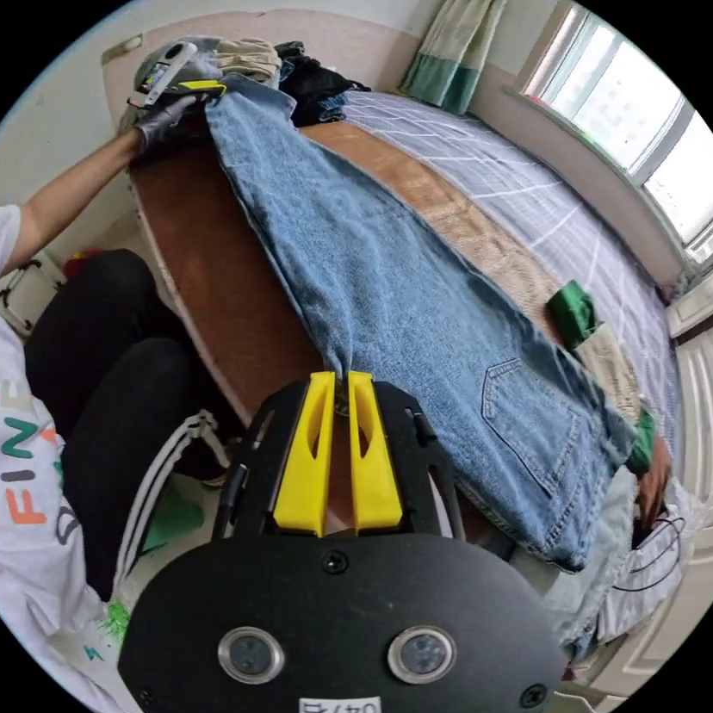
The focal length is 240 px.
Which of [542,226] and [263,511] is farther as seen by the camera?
[542,226]

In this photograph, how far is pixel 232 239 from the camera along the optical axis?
14.88 inches

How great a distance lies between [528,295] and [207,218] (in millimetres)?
706

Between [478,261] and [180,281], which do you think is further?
[478,261]

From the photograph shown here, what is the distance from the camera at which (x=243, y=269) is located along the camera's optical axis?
1.168 ft

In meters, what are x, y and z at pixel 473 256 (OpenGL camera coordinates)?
(0.258, 0.227, -0.487)

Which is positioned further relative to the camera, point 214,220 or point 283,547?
point 214,220

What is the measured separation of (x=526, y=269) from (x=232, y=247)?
0.661 meters

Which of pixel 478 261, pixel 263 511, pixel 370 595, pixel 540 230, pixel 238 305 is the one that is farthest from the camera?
pixel 540 230

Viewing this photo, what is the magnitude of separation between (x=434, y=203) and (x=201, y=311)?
0.582 meters

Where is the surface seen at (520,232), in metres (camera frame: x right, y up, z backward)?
(0.500, 0.394, -0.602)

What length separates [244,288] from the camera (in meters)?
0.340

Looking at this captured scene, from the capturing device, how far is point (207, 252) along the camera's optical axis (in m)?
0.363

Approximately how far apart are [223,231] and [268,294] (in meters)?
0.194

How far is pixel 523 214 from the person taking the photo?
0.674 metres

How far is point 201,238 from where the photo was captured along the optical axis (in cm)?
37.5

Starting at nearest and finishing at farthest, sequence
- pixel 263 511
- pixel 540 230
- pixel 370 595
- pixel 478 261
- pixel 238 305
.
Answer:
1. pixel 370 595
2. pixel 263 511
3. pixel 238 305
4. pixel 478 261
5. pixel 540 230

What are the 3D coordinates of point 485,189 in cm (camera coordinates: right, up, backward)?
(44.0, 58.9, -67.0)

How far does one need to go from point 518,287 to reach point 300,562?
621mm

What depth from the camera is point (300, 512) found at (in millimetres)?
58

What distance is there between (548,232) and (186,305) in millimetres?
1106

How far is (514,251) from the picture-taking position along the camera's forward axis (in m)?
0.542

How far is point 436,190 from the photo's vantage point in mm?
576
